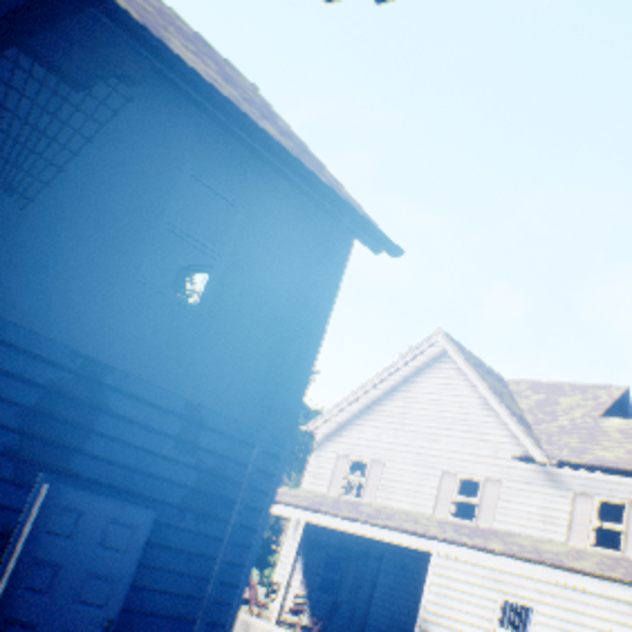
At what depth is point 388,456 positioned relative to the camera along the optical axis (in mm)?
27479

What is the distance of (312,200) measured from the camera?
33.8 feet

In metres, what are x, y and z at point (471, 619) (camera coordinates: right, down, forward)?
(3.84, 7.30, 17.59)

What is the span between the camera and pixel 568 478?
73.8 feet

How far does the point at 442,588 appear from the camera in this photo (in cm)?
1843

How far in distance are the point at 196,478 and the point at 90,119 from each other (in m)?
4.33

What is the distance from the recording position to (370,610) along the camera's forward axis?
25.3 metres

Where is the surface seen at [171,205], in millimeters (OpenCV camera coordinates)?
(-1675, -1340, 8678)

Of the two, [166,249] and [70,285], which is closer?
[70,285]

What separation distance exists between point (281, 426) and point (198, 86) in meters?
4.57

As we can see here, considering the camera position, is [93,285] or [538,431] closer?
[93,285]

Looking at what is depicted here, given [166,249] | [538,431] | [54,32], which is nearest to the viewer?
[54,32]

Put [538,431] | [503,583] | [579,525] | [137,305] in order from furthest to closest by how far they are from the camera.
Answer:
[538,431] > [579,525] > [503,583] > [137,305]

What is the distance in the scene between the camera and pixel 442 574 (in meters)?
18.6

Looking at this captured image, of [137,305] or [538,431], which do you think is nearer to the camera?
[137,305]

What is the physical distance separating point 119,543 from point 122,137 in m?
4.34

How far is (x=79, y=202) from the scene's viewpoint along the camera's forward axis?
25.9 feet

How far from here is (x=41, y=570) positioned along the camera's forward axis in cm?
758

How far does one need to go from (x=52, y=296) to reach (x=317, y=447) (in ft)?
76.1

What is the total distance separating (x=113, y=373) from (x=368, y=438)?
21124mm

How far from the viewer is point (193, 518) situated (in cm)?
901

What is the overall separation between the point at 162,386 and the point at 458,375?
19660mm

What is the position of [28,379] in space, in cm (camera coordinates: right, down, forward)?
(-281, 60, 756)
